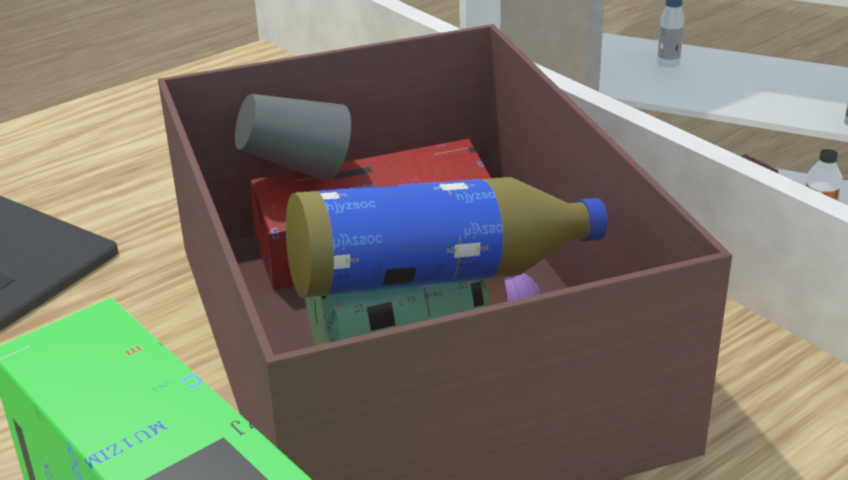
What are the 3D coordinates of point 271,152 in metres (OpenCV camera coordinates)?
(-0.124, -0.071, 0.976)

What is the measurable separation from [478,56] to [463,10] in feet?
3.665

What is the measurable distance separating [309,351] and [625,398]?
0.229m

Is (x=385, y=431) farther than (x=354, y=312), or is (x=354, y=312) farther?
(x=354, y=312)

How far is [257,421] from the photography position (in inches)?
31.14

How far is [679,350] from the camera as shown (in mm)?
787

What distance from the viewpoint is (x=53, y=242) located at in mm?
1088

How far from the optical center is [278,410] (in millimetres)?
700

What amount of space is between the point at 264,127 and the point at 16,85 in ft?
6.728

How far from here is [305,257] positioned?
2.540 feet

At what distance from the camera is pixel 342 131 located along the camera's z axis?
3.231 ft

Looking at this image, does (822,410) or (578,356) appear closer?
(578,356)

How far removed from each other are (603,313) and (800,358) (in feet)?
0.894

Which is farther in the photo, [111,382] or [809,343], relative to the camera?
[809,343]

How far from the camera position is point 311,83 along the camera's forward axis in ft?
3.416

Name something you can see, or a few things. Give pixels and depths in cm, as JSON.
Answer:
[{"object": "cup", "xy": [295, 133], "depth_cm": 97.1}]

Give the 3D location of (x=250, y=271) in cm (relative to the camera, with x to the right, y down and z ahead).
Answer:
(-15.2, 2.8, 105.3)

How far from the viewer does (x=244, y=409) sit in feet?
2.816
